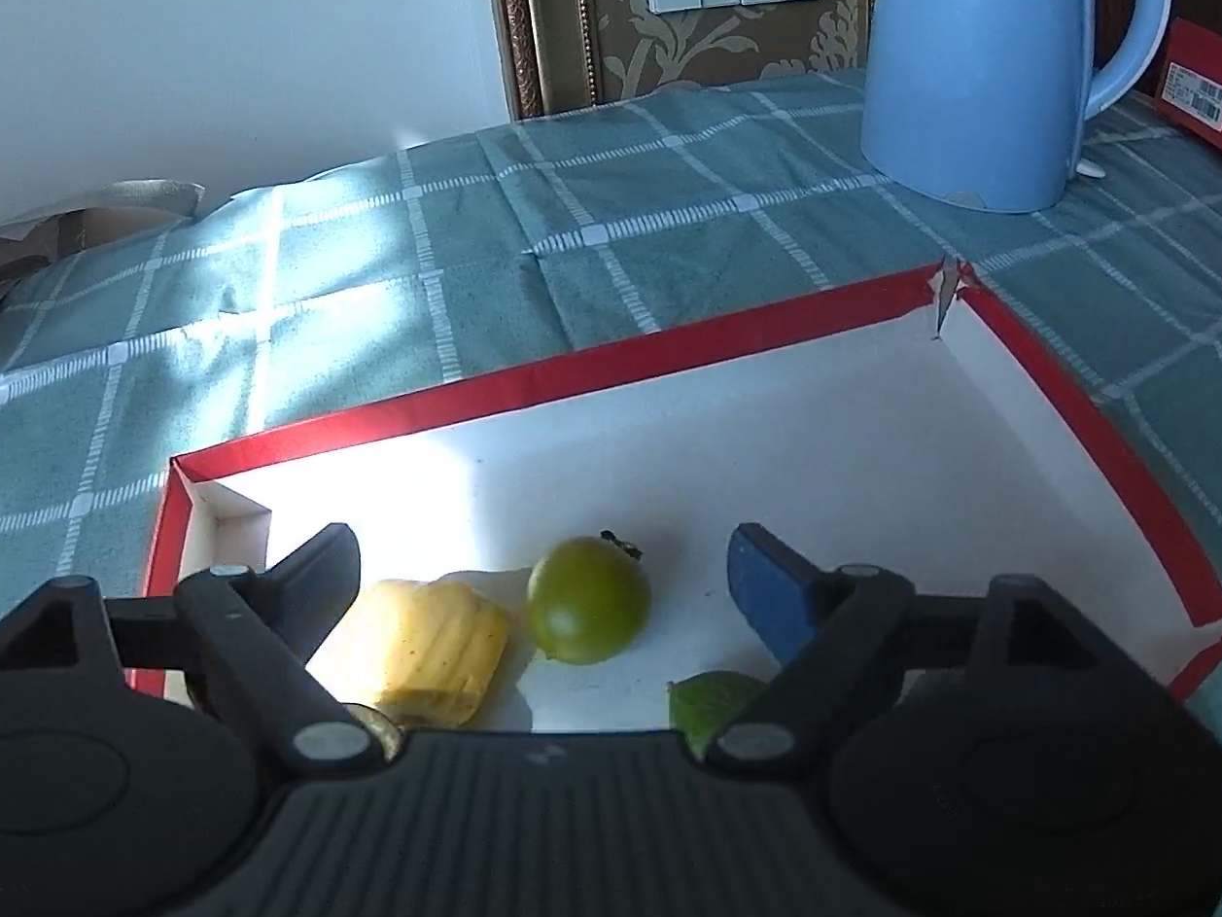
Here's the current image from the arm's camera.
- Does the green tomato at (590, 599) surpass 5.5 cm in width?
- No
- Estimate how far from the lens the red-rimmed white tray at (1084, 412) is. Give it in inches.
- 7.9 in
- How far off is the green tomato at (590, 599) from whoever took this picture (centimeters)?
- 18.2 cm
